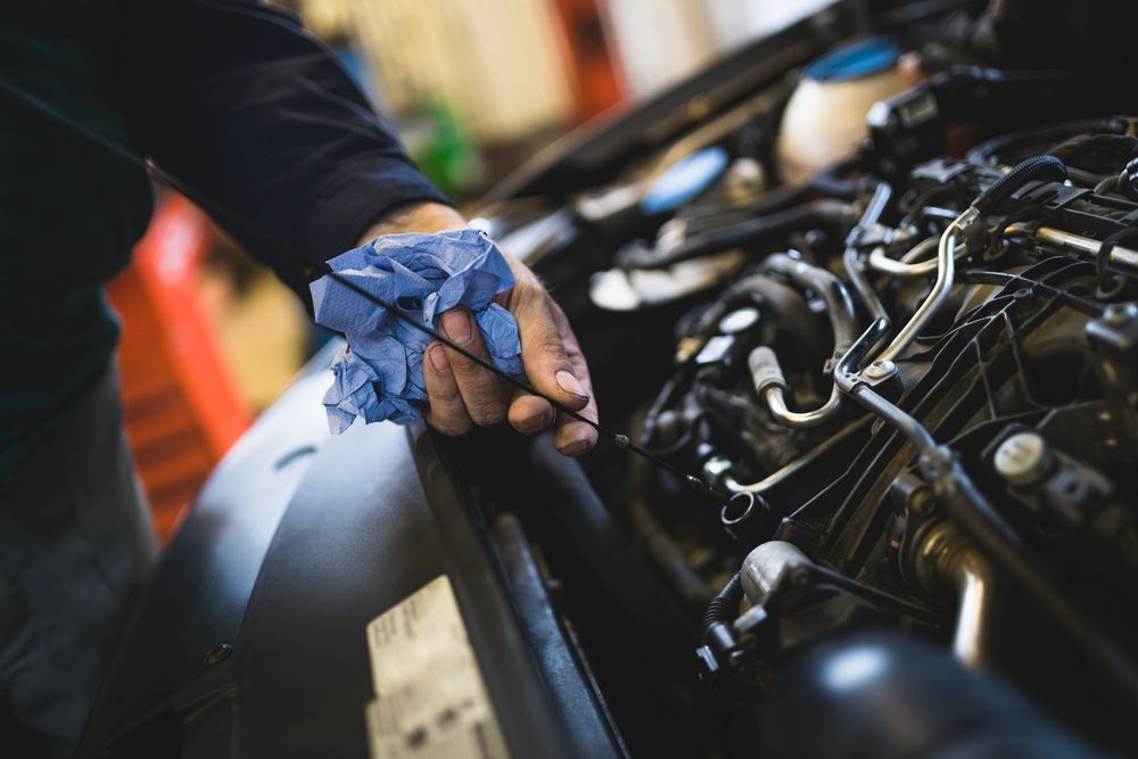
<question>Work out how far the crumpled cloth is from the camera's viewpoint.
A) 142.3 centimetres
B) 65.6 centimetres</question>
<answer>B</answer>
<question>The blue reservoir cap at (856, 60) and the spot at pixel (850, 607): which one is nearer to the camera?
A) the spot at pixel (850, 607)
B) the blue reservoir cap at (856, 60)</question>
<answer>A</answer>
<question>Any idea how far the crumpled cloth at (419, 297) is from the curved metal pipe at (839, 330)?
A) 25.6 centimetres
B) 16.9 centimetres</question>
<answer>A</answer>
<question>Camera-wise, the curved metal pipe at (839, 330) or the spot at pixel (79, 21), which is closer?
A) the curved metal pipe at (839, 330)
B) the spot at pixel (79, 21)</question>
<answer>A</answer>
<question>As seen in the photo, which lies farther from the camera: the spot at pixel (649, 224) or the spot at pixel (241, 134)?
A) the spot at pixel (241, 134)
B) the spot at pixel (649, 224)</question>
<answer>B</answer>
